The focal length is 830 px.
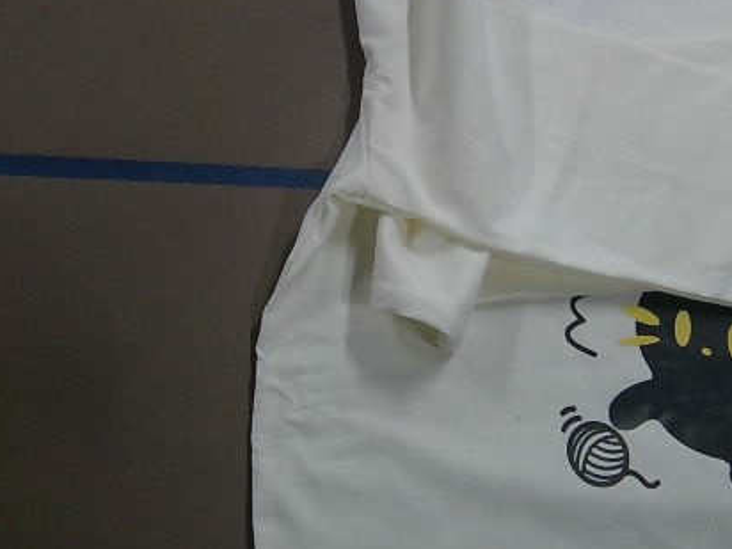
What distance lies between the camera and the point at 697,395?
0.403m

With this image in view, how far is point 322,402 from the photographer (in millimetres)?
368

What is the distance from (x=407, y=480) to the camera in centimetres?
36.4

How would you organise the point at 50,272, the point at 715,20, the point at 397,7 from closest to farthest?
the point at 50,272, the point at 397,7, the point at 715,20

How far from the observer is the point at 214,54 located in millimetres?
408

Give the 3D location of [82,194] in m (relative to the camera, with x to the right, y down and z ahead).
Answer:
(-0.127, -0.036, 0.375)

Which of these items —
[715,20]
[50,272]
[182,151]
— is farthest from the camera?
[715,20]

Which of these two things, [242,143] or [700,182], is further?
[700,182]

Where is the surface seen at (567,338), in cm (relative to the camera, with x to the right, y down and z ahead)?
(9.9, 3.1, 40.1)

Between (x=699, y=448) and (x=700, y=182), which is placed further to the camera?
(x=700, y=182)

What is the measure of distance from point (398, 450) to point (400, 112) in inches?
6.35

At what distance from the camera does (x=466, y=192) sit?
38.8 cm

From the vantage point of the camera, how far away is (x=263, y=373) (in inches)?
14.44

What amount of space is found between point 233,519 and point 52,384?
0.094 meters

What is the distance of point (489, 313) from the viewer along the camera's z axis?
0.397 m

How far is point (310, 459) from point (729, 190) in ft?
0.866

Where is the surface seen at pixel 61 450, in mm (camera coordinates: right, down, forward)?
(-125, 72, 342)

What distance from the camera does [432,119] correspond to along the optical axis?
0.403m

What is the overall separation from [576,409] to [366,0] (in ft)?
0.756

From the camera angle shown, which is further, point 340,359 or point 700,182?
point 700,182

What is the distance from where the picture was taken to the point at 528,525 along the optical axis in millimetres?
368

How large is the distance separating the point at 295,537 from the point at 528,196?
0.197 metres

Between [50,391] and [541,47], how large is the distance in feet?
0.987
